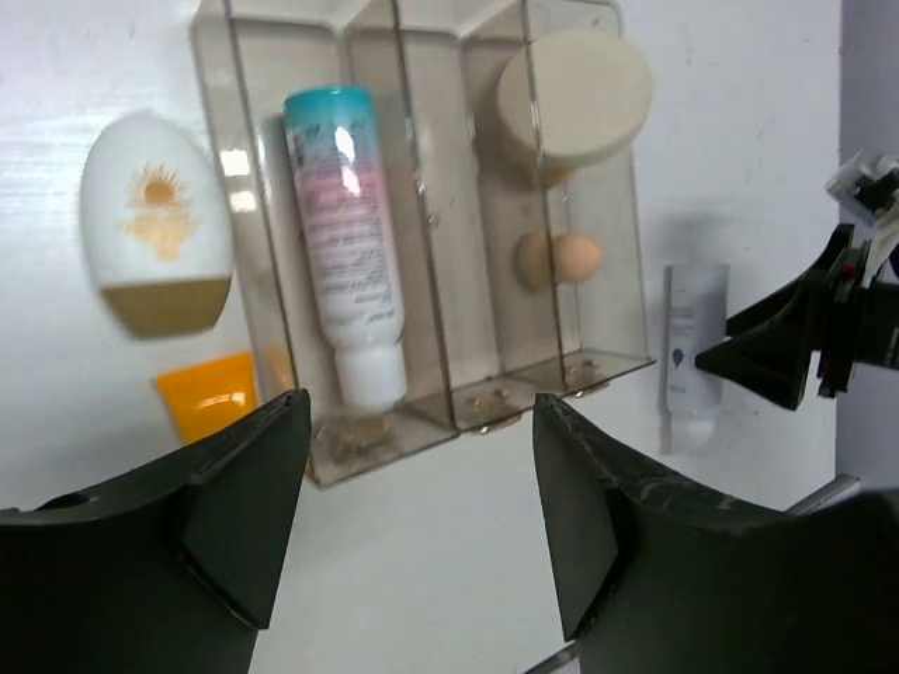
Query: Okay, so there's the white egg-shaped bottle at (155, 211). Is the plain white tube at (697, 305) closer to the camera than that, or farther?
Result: Farther
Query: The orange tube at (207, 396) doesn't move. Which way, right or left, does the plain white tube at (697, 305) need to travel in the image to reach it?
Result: Left
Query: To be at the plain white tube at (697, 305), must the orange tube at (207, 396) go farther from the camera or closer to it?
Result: Farther
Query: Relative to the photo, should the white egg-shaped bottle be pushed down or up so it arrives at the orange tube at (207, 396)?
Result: Down
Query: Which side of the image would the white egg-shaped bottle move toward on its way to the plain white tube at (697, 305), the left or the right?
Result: Right
